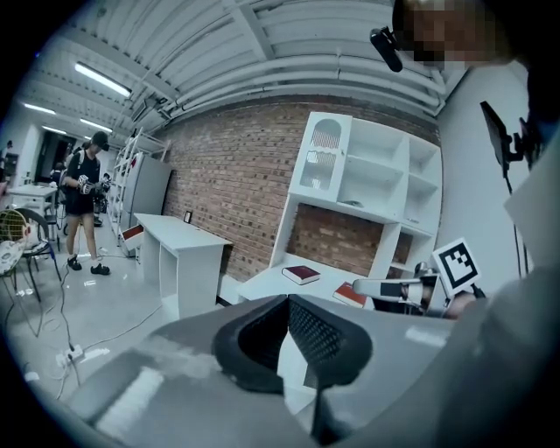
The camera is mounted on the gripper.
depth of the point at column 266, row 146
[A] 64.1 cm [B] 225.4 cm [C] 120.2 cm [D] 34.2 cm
[C] 120.2 cm
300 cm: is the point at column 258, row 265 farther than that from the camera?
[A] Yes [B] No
[B] No
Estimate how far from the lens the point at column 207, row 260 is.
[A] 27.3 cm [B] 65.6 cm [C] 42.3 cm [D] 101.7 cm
[D] 101.7 cm
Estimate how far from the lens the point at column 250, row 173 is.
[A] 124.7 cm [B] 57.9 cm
[A] 124.7 cm
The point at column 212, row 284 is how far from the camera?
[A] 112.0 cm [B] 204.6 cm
[A] 112.0 cm
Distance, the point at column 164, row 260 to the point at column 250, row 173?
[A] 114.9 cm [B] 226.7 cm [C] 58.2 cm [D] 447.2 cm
[A] 114.9 cm
